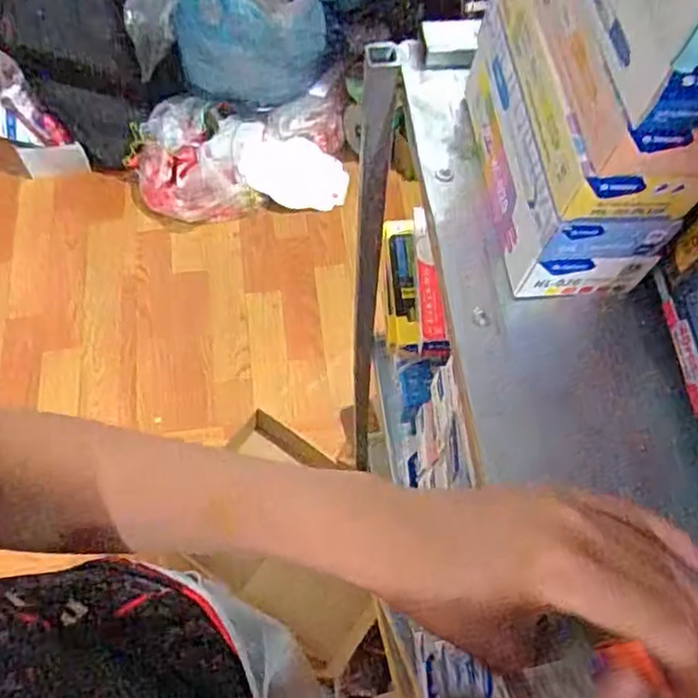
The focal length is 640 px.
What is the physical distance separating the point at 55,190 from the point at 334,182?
27.08 inches

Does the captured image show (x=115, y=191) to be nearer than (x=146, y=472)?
No

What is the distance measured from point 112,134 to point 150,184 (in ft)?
0.55

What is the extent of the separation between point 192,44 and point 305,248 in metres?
0.51

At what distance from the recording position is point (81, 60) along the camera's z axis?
5.407ft

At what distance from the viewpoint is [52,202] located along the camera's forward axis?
5.394 ft

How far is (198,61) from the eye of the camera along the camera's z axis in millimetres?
1510

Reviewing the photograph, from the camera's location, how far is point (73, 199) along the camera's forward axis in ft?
5.35

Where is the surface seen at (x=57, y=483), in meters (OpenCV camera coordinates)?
(-0.126, 0.059, 0.282)

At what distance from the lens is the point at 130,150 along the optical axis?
155.9 cm

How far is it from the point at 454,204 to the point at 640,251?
11.0 centimetres

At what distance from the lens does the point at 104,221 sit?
1.61 meters

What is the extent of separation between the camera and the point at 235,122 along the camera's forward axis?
156.7cm

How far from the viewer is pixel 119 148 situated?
160.8 cm

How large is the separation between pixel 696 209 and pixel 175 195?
4.659ft

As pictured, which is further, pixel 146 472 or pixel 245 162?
pixel 245 162

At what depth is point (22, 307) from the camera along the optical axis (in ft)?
5.40

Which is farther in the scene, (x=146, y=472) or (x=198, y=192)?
(x=198, y=192)

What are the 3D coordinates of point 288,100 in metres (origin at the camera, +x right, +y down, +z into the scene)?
(-0.142, -0.590, 1.572)

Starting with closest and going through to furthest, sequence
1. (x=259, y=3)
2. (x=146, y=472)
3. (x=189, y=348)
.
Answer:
(x=146, y=472) → (x=259, y=3) → (x=189, y=348)

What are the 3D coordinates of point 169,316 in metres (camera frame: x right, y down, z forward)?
(-0.428, -0.074, 1.565)

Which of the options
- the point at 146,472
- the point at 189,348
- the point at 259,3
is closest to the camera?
the point at 146,472

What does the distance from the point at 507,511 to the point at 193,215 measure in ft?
4.80
